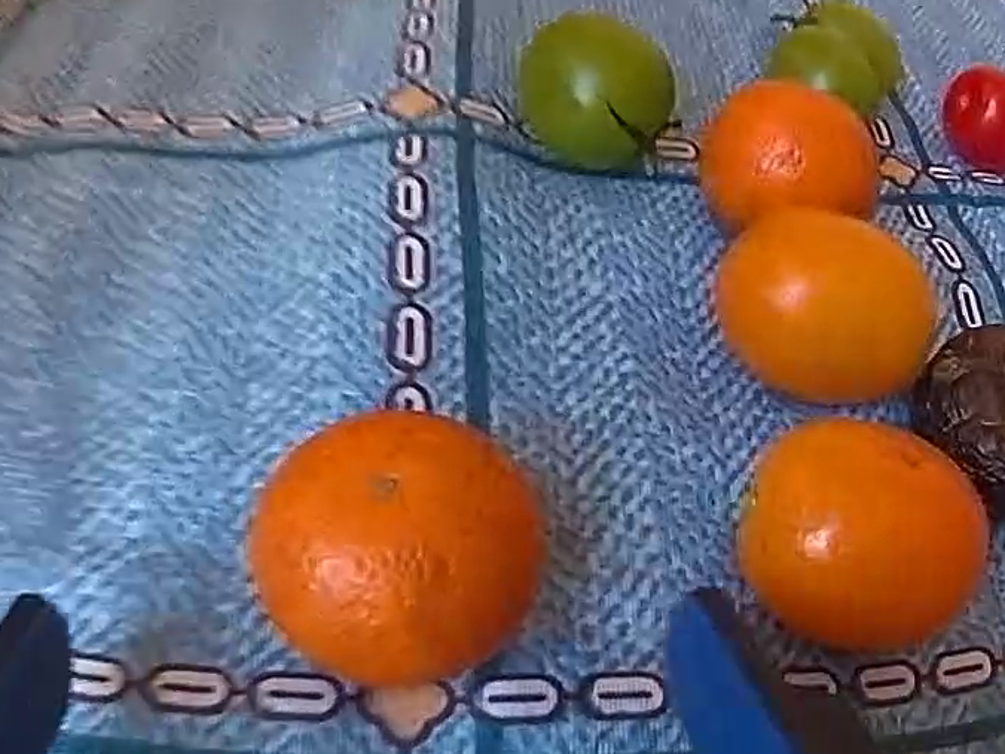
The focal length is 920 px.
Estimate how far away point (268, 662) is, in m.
0.130
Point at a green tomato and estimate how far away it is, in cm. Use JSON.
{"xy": [861, 23], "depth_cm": 20.8}
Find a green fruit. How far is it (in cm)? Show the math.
Pixel: (596, 84)
Edge pixels: (530, 42), (657, 136)
Span in the image = √((657 − 530)² + (136 − 42)²) = 158 px
True span ≈ 3.4 cm
Depth = focal length × true span / span in the image = 920 × 3.4 / 158 = 19.8 cm
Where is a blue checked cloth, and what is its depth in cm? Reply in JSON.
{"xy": [125, 156], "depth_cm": 19.9}
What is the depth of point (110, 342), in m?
0.168
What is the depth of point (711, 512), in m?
0.145
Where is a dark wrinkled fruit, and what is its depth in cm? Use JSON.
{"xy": [1001, 399], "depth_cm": 13.7}
